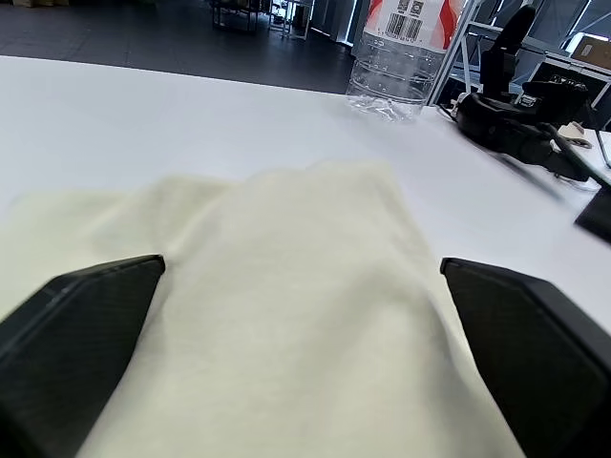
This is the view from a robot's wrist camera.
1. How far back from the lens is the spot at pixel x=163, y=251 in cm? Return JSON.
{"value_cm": 10.3}
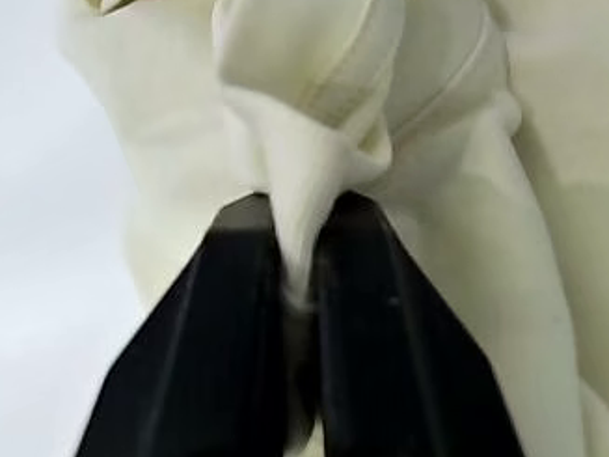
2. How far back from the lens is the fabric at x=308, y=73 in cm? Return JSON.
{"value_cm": 8.8}
